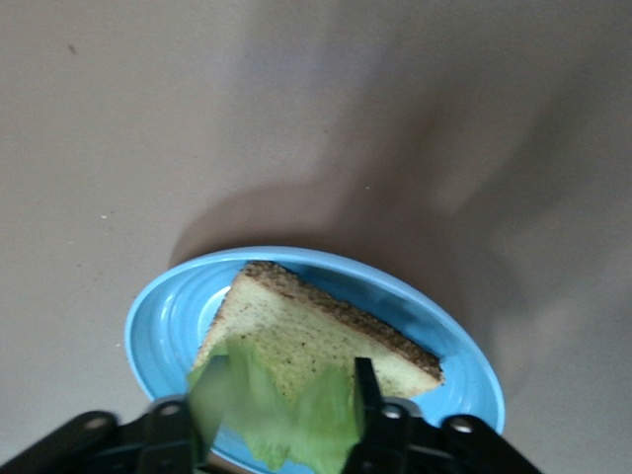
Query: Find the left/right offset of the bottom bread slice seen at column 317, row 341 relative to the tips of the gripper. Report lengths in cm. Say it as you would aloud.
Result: right: one centimetre
